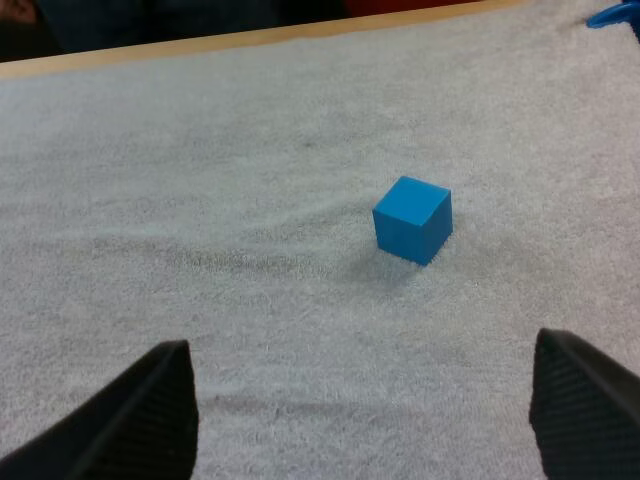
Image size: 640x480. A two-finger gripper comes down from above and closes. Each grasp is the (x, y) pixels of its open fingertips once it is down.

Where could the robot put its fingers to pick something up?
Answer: [[358, 220], [468, 254]]

